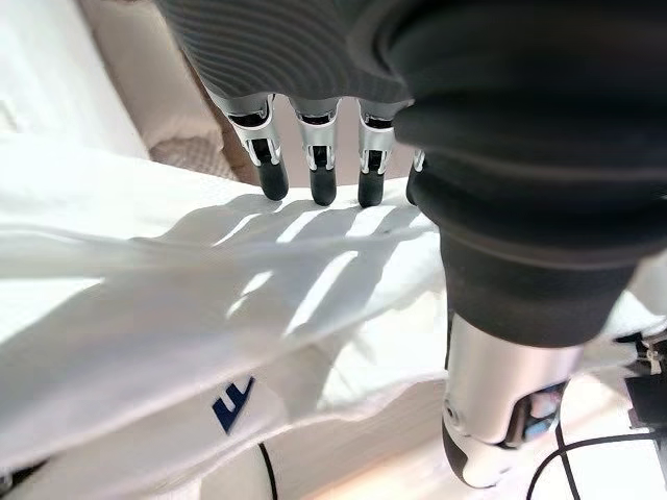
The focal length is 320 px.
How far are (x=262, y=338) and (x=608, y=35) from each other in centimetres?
11.6

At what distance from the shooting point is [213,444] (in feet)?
0.316

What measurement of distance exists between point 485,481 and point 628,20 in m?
0.110

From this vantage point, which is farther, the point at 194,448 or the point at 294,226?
the point at 294,226

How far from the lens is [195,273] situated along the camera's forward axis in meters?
0.131

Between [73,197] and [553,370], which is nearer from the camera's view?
[553,370]

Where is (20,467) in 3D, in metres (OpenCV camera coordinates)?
(-0.093, 0.058, 0.094)

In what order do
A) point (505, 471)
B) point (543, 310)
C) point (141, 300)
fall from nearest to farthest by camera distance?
1. point (543, 310)
2. point (505, 471)
3. point (141, 300)

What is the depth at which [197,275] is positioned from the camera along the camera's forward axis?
5.13 inches

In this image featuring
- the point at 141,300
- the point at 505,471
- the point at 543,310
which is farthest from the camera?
the point at 141,300

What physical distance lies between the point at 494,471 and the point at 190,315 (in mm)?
111

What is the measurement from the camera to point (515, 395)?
80 mm

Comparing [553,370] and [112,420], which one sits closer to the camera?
[553,370]

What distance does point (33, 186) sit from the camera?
147 mm

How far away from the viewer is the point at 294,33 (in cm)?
6.4

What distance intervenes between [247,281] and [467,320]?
0.084m

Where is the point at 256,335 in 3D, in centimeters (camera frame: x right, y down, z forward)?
(-3.0, 2.5, 12.1)

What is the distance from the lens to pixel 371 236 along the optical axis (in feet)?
0.466

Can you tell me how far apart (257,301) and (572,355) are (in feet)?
0.323

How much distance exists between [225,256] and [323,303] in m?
0.046

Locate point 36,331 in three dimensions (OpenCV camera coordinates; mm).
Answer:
(-101, 21, 109)

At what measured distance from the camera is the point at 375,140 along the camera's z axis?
135mm

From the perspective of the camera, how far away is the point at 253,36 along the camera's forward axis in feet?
0.223
